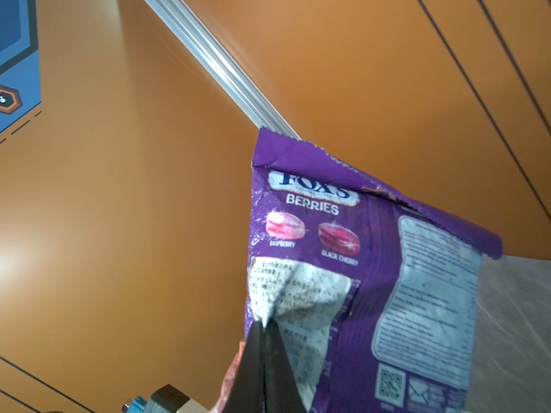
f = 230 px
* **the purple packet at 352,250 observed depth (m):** 0.107
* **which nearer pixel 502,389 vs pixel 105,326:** pixel 502,389
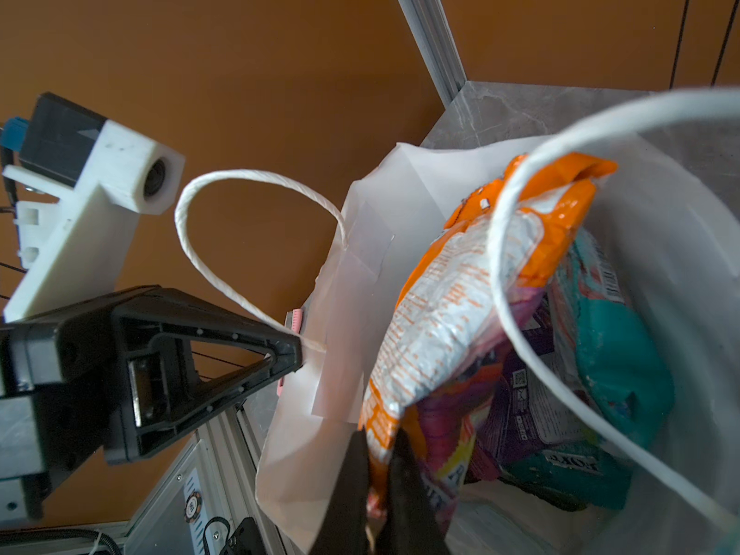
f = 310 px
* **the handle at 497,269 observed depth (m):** 0.079
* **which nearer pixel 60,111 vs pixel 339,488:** pixel 339,488
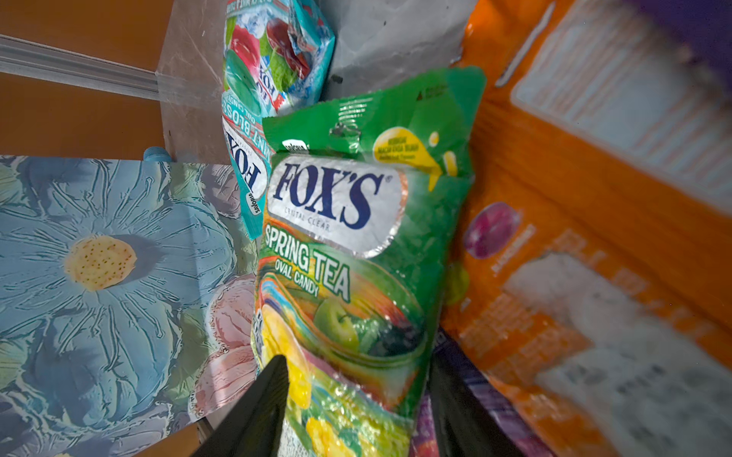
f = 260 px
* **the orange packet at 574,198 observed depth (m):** 0.059
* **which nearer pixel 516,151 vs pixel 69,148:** pixel 516,151
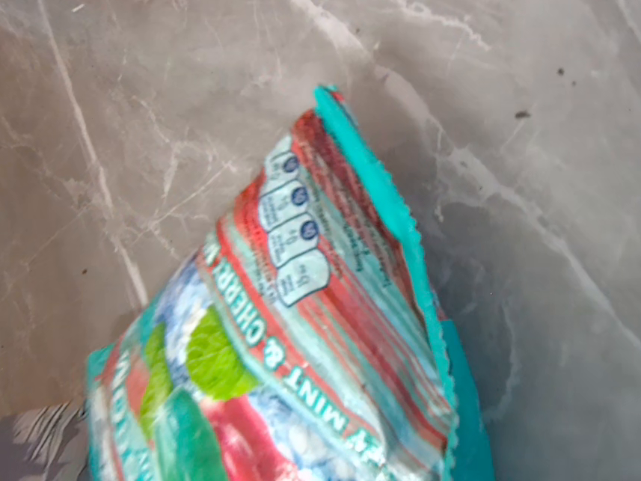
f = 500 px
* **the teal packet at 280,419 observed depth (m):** 0.106
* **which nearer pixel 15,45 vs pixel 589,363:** pixel 589,363
